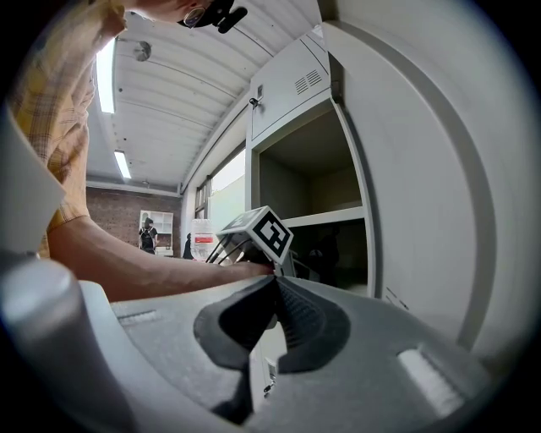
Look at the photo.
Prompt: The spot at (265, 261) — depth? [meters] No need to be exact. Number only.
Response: 0.17

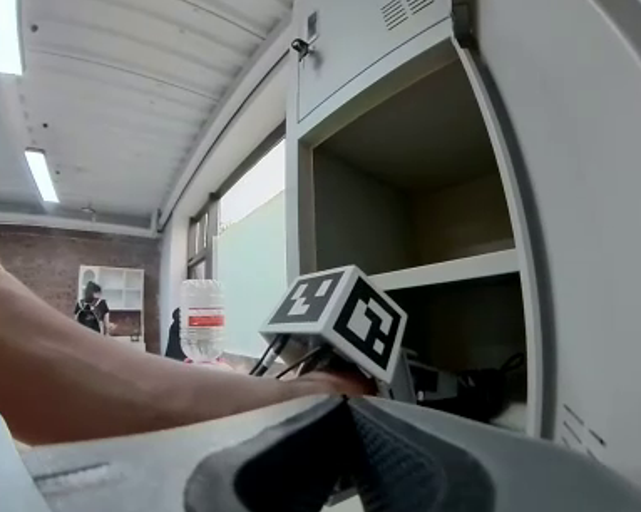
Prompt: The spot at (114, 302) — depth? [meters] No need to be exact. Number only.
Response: 3.58

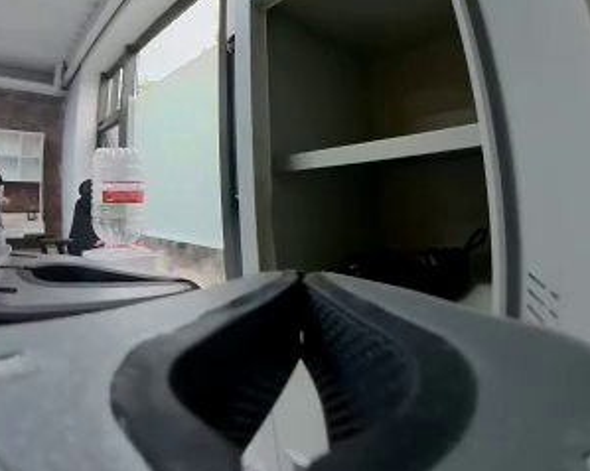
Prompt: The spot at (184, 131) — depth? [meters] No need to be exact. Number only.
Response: 1.95

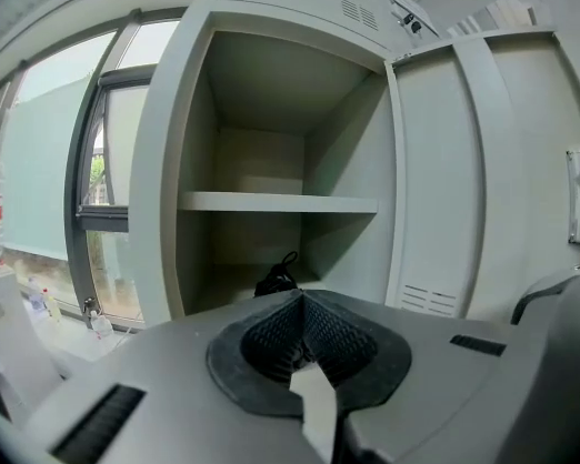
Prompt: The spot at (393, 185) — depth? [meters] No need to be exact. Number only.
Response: 0.20

